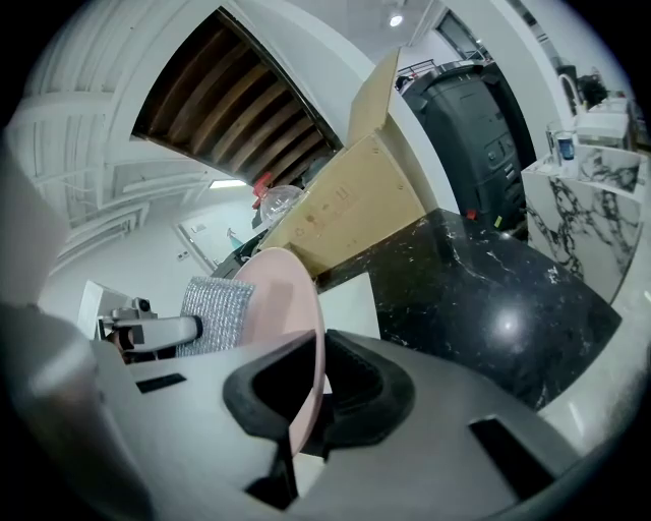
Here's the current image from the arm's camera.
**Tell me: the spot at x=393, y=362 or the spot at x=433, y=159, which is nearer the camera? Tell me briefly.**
Closer: the spot at x=393, y=362

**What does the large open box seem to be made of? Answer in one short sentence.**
It seems to be made of brown cardboard.

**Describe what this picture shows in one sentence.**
A wide-angle view from a gripper shows its jaws around a pink plate, with another arm holding a silvery textured item nearby and an open box by a dark, shiny counter.

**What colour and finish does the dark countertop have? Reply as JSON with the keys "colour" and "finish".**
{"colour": "black with white veins", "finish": "glossy"}

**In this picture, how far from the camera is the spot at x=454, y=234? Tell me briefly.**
28.9 centimeters, roughly.

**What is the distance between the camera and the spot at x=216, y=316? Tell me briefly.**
Around 12.8 centimeters.

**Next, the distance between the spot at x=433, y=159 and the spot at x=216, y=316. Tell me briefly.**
~84.0 centimeters

